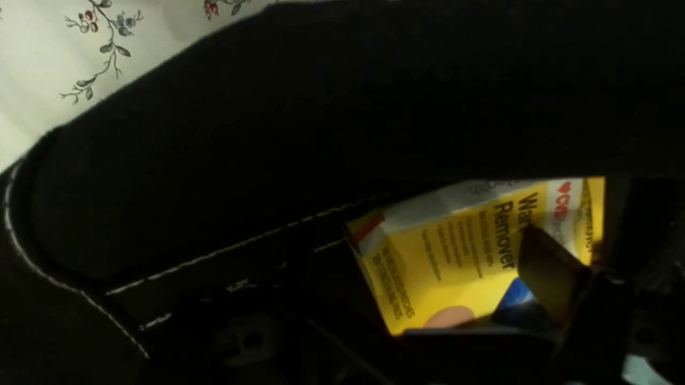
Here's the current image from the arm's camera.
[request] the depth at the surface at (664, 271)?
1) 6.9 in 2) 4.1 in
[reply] 1) 6.9 in
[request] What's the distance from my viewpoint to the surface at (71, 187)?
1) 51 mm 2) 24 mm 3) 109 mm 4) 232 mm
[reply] 3) 109 mm
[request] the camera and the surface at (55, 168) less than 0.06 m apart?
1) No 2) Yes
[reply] 1) No
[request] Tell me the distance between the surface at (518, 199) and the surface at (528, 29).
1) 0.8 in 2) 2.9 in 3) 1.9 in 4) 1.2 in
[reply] 2) 2.9 in
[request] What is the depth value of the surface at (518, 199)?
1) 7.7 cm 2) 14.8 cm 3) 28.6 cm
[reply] 2) 14.8 cm
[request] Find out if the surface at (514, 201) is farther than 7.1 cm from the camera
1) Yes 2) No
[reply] 1) Yes
